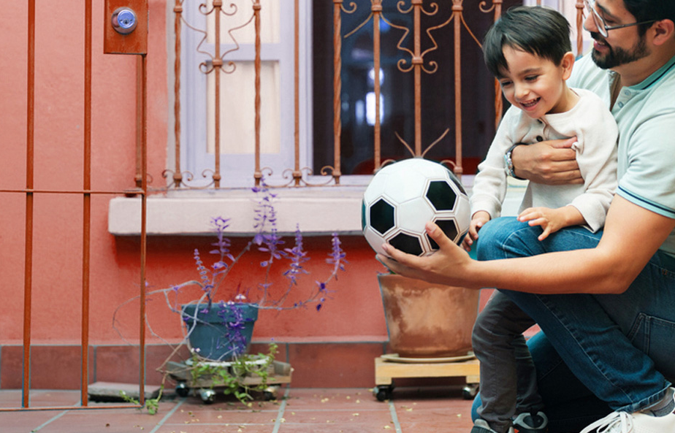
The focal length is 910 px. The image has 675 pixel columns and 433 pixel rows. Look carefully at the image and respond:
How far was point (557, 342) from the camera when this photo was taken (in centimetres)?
222

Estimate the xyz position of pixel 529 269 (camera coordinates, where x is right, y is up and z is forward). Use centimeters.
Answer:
(43, -12, 201)

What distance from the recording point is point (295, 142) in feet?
11.8

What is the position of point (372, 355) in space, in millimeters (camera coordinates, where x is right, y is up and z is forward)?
(135, -534, 3523)

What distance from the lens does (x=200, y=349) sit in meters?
3.31

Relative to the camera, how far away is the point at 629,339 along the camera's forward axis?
7.15ft

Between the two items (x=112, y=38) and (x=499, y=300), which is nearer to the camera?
(x=499, y=300)

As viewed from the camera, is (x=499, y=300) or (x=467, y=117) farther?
(x=467, y=117)

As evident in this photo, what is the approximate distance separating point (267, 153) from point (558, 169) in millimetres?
1781

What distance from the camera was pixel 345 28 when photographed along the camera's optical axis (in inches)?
156

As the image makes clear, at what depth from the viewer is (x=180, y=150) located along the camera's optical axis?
366 cm

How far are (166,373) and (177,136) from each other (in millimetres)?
914

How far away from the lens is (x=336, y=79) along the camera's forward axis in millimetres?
3584

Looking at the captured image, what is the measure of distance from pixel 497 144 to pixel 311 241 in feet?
4.31

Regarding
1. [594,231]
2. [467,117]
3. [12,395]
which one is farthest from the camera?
[467,117]

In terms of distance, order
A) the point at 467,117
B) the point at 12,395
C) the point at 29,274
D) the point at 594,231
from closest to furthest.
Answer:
the point at 594,231 → the point at 29,274 → the point at 12,395 → the point at 467,117

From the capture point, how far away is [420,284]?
325 cm

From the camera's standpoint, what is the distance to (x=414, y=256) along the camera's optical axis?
6.44 feet

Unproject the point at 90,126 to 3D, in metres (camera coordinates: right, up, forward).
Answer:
(-0.80, 0.29, 3.01)

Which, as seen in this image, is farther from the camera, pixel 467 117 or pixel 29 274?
pixel 467 117

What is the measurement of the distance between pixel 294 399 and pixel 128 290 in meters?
0.78

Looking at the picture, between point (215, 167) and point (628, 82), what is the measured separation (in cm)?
189

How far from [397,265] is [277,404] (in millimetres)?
1385
